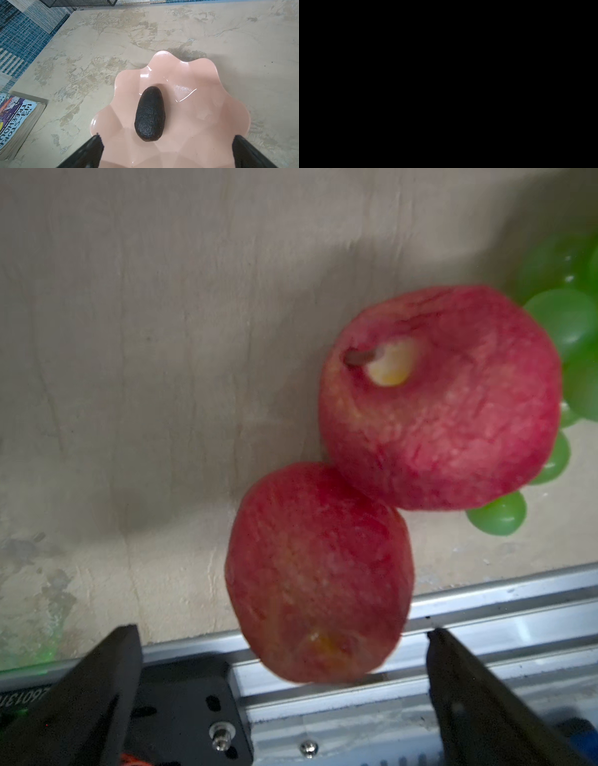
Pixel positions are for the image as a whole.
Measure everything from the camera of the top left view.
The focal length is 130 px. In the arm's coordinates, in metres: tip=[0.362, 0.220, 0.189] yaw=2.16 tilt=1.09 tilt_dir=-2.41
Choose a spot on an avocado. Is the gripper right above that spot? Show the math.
Avocado: pixel (150, 113)
Where the gripper would land: (191, 157)
Gap right in the image ≈ -0.059 m
Gap up in the image ≈ 0.059 m
Image right, in the arm's axes = (cos(yaw), sin(yaw)) = (cos(2.16), sin(2.16)) = (-0.556, 0.831)
Image up, in the arm's axes = (-sin(yaw), cos(yaw)) = (-0.831, -0.556)
Move = gap right * image right + gap up * image up = -0.059 * (-0.556, 0.831) + 0.059 * (-0.831, -0.556) = (-0.016, -0.082) m
New position = tip + move = (0.362, 0.220) + (-0.016, -0.082) = (0.346, 0.138) m
Length of the move = sqrt((-0.016)^2 + (-0.082)^2) = 0.084 m
Lined up (within 0.02 m)? 0.084 >= 0.02, so no
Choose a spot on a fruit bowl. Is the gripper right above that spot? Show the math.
Fruit bowl: pixel (205, 111)
Where the gripper would land: (191, 157)
Gap right in the image ≈ 0.033 m
Gap up in the image ≈ 0.064 m
Image right, in the arm's axes = (cos(yaw), sin(yaw)) = (cos(2.16), sin(2.16)) = (-0.556, 0.831)
Image up, in the arm's axes = (-sin(yaw), cos(yaw)) = (-0.831, -0.556)
Move = gap right * image right + gap up * image up = 0.033 * (-0.556, 0.831) + 0.064 * (-0.831, -0.556) = (-0.072, -0.008) m
New position = tip + move = (0.362, 0.220) + (-0.072, -0.008) = (0.290, 0.212) m
Length of the move = sqrt((-0.072)^2 + (-0.008)^2) = 0.072 m
Lined up (within 0.02 m)? 0.072 >= 0.02, so no
